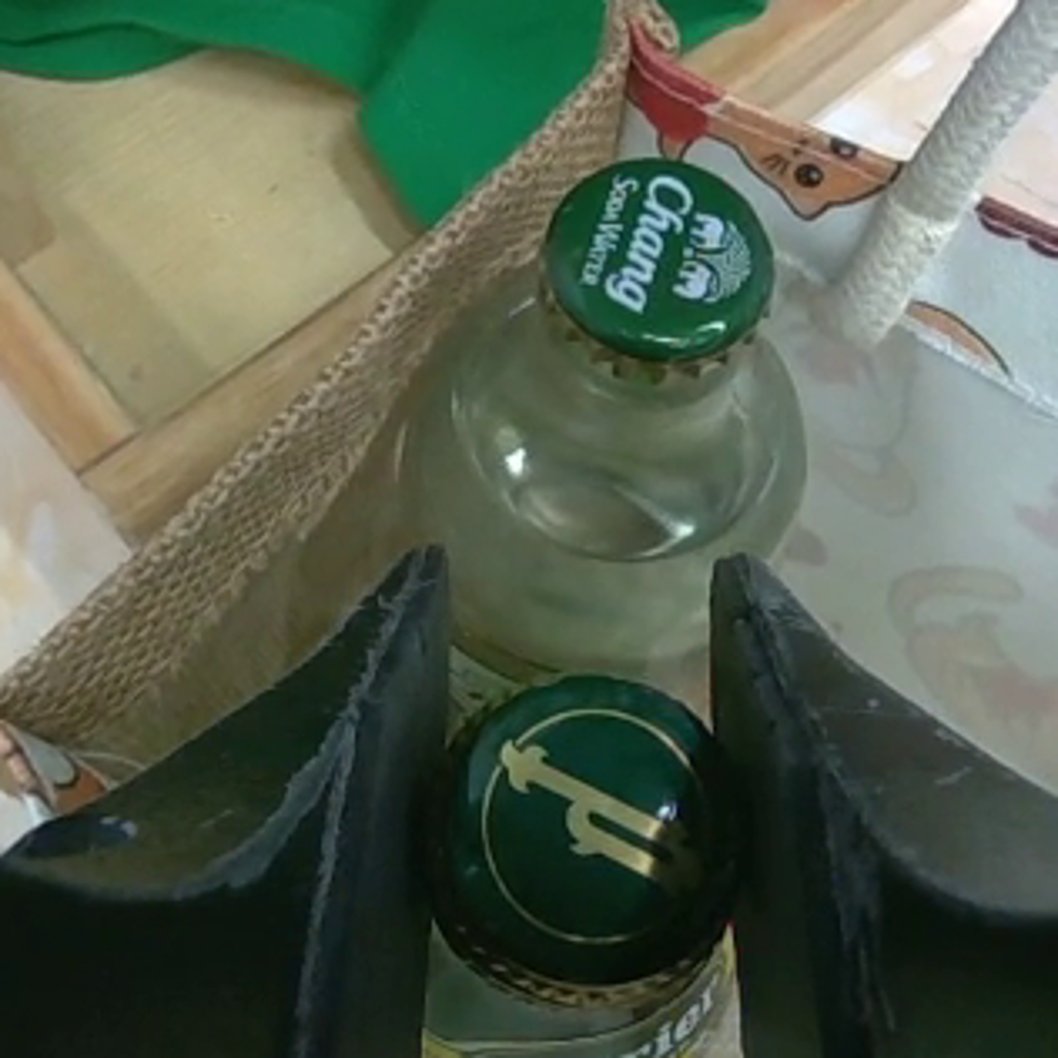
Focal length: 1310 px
Between the Perrier bottle at (587, 818) and the green bottle at (604, 443), the one that lies farther from the camera is the green bottle.
The estimated distance from the green bottle at (604, 443) to the Perrier bottle at (587, 818) is 6 centimeters.
The distance between the lens and the green Chang cap at (654, 252) is 15 centimeters.
